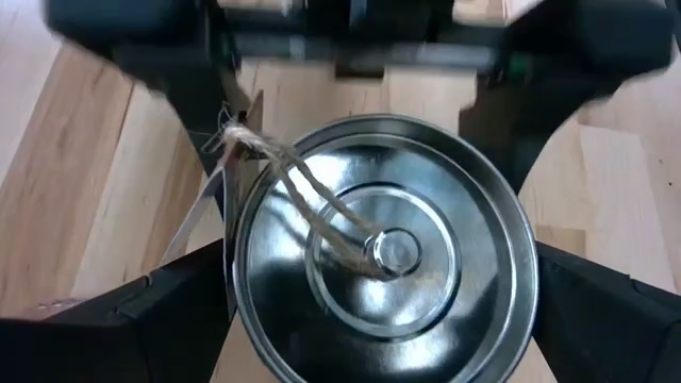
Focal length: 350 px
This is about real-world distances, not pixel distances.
Euclidean distance point (178,348) to point (93,102) - 16 centimetres
point (553,298) distance from lens - 8 centimetres
camera-to-point (178,348) distance - 7 centimetres
point (629,100) or point (93,102) in front - point (93,102)
point (38,192) camera distance - 16 centimetres
